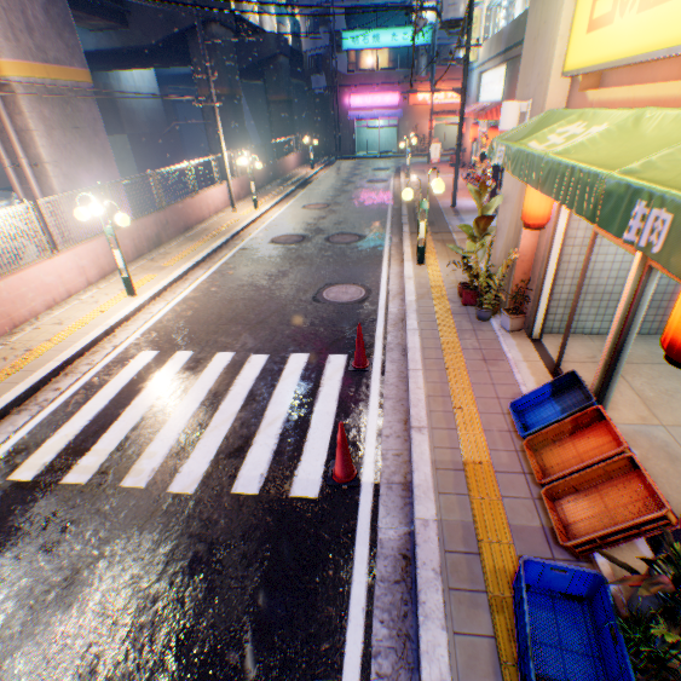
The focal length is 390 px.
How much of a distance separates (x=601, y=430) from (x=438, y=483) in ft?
6.21

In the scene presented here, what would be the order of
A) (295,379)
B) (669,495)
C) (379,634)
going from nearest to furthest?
1. (379,634)
2. (669,495)
3. (295,379)

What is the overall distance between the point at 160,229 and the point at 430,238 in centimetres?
908

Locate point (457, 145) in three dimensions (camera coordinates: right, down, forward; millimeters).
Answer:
(4663, -7690, 15391)

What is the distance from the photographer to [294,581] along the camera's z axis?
371 centimetres

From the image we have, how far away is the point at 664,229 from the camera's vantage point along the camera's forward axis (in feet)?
6.62

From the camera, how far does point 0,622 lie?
11.7 ft

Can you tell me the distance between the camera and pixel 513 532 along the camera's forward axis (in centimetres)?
377

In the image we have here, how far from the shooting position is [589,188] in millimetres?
2838

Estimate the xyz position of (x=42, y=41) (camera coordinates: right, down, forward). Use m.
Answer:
(-7.99, -8.02, 10.84)

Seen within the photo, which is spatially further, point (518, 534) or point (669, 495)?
point (669, 495)

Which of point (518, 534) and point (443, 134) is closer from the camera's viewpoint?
point (518, 534)

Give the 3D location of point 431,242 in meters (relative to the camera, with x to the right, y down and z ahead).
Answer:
(2.91, -3.12, 12.37)

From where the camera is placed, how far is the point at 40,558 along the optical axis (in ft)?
13.4

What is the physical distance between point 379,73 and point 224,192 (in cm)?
2606

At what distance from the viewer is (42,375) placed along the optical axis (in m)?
6.80

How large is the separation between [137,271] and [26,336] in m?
3.82

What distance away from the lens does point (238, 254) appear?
42.8 ft

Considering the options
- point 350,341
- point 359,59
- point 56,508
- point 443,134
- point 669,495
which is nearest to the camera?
point 669,495

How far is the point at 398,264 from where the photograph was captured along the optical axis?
1136 cm

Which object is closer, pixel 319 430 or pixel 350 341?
pixel 319 430

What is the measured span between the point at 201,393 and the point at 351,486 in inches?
124

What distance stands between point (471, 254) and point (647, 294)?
12.3 ft
